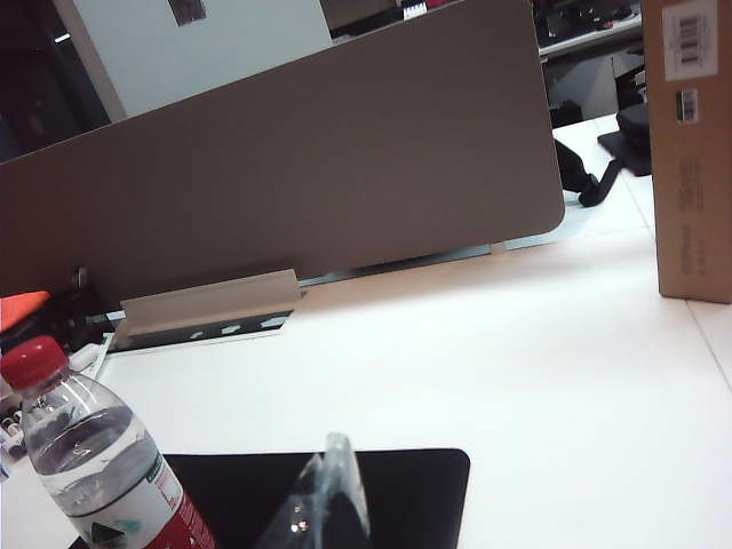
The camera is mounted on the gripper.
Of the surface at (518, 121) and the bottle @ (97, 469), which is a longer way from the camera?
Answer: The surface at (518, 121).
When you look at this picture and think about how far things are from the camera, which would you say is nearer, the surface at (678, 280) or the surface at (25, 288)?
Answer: The surface at (678, 280).
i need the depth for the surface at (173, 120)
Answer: 81.4 centimetres.
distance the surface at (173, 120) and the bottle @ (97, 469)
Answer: 62.9 centimetres.
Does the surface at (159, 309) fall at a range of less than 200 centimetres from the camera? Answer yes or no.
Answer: Yes.
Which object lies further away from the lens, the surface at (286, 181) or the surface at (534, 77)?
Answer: The surface at (286, 181).
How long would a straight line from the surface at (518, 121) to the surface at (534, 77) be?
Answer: 5.6 centimetres.
